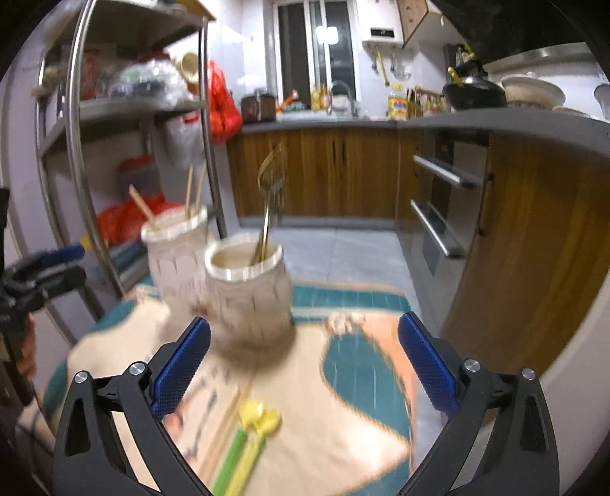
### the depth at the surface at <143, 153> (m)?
The surface at <143, 153> sits about 0.797 meters away.

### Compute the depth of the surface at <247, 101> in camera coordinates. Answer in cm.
Depth: 141.9 centimeters.

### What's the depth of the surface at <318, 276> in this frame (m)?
Approximately 1.226 meters.

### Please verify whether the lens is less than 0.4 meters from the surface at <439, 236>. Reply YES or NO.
NO

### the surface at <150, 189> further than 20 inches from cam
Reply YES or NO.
YES

